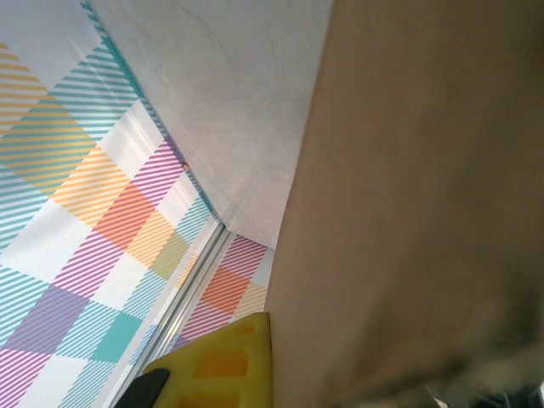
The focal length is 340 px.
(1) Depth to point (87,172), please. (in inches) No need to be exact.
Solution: Approximately 17 in.
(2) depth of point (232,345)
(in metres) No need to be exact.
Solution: The camera is 0.07 m from point (232,345).
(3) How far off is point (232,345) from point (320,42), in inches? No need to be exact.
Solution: 9 in
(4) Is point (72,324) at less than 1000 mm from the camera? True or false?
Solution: True
